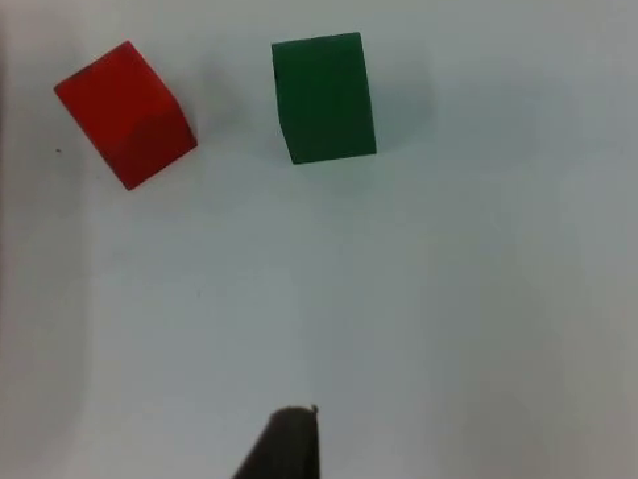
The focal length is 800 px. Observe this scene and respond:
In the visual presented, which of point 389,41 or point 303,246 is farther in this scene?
point 389,41

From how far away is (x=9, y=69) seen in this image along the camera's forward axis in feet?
1.678

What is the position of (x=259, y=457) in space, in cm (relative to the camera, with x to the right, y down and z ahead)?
(-0.7, 2.7, 10.1)

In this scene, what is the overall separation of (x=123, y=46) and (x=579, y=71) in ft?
0.850

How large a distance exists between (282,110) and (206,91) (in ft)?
0.288

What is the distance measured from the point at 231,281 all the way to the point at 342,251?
0.063 meters

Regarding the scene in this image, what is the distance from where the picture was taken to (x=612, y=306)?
41.1 cm

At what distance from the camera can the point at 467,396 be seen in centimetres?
40.2

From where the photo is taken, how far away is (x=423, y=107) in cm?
46.9

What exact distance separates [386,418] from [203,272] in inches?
5.05

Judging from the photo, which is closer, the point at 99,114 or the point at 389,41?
the point at 99,114

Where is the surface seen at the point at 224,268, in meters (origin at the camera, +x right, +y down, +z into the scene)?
(-0.052, 0.016, 0.444)

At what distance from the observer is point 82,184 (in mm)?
474

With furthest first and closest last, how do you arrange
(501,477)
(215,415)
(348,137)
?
(348,137) > (215,415) > (501,477)

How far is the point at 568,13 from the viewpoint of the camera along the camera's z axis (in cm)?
48.3

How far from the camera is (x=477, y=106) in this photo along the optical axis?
1.527 ft

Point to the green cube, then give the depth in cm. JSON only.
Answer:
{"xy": [322, 94], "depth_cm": 41.8}

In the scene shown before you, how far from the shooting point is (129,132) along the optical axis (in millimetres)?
428
